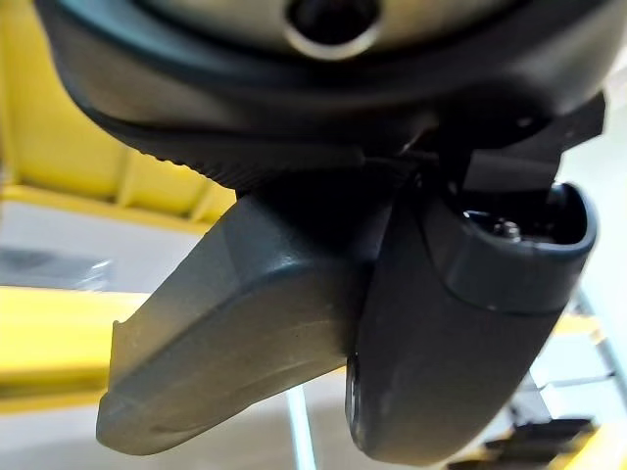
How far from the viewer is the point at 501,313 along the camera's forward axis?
0.201 ft

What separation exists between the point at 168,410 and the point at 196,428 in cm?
2.0

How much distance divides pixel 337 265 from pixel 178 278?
65mm

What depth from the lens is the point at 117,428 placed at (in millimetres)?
139

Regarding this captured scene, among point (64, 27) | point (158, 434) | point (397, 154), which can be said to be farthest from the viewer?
point (158, 434)

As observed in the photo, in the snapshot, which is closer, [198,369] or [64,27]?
[64,27]

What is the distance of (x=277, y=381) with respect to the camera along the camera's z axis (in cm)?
11.5

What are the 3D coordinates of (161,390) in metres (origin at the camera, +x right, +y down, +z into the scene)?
(-0.066, 0.055, 0.119)

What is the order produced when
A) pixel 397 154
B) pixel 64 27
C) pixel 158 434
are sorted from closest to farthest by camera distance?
1. pixel 64 27
2. pixel 397 154
3. pixel 158 434

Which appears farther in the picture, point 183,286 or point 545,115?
point 183,286

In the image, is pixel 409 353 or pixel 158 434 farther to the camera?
pixel 158 434

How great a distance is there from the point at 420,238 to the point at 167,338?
0.10 metres

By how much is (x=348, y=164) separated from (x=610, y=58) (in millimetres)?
47

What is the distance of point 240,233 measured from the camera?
0.09m

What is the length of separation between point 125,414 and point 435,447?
0.425 ft

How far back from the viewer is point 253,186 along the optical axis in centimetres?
8.9

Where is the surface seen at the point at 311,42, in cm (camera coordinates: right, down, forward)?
(-0.2, -3.2, 4.5)

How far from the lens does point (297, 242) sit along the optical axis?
0.08 metres

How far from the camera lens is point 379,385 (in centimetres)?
8.2

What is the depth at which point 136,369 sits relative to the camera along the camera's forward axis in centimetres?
11.7

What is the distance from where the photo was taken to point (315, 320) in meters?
0.09

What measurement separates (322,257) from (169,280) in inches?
2.68

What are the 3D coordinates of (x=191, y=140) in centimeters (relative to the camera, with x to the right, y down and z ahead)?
(-2.8, -2.3, 6.1)
